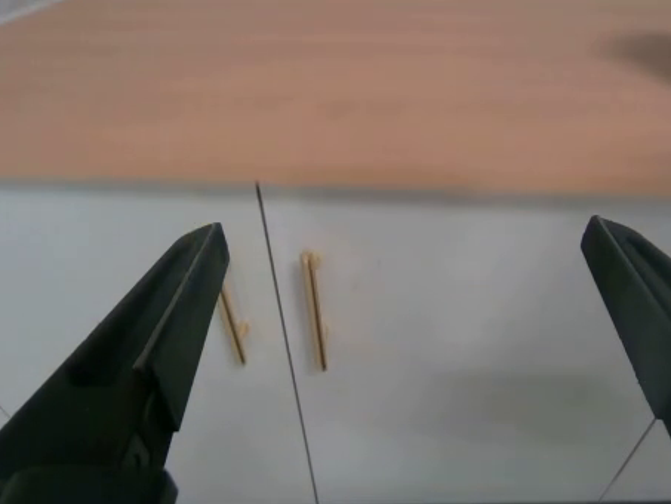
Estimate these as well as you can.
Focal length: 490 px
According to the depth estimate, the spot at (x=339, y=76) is 46.7cm from the camera.
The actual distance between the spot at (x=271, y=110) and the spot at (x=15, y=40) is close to 40.4cm.
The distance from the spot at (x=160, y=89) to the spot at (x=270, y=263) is 19.3cm.
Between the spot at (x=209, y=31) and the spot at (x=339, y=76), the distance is 23.7cm.
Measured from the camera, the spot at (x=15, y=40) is 60.4cm away.
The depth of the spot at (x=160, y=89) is 45.6cm.
